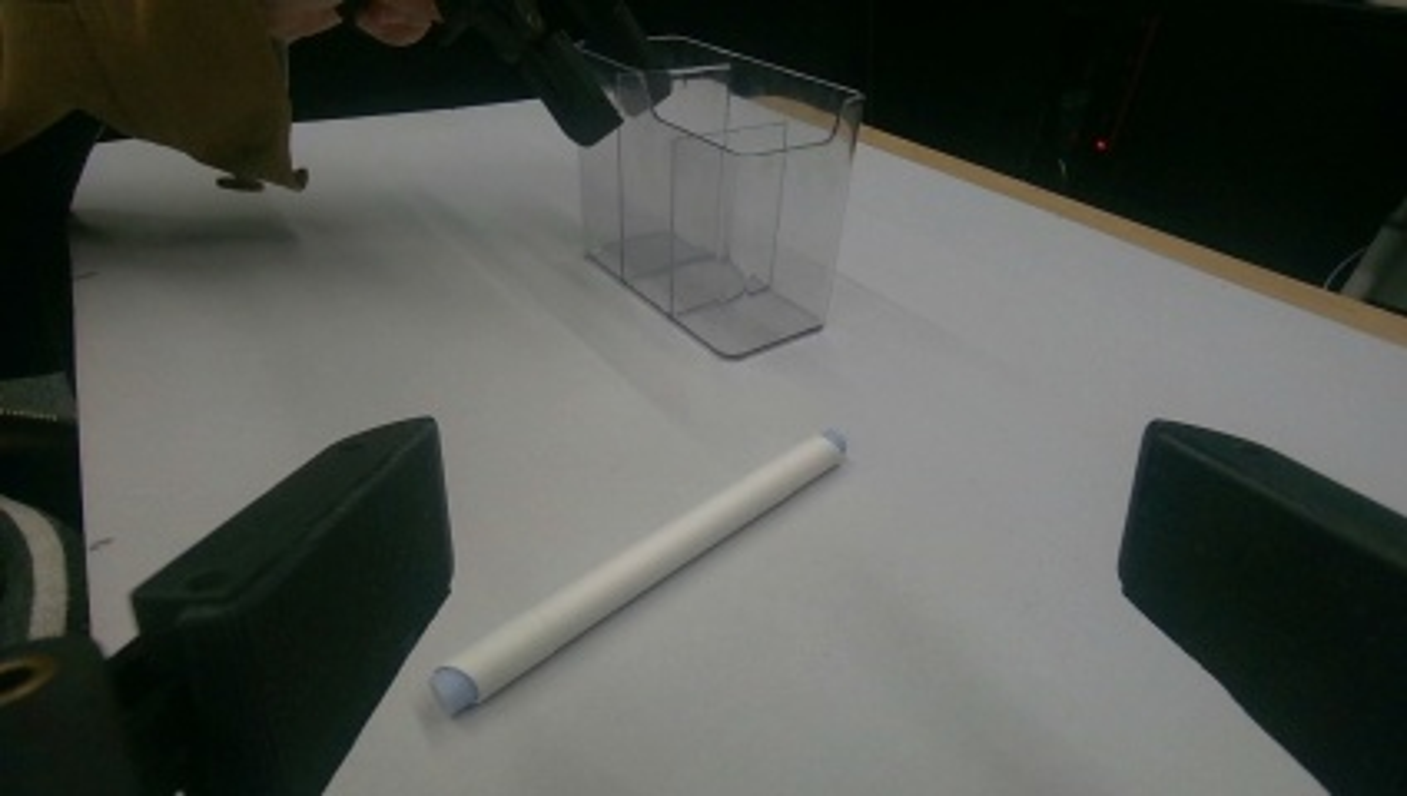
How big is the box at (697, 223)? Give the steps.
True size ≈ 13.0 cm
Endpoints: (681, 325), (727, 50)
Size in the image = √((727 − 681)² + (325 − 50)²) = 279 px
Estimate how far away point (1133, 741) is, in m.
0.17
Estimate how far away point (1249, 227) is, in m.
1.63
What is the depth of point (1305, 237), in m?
1.52
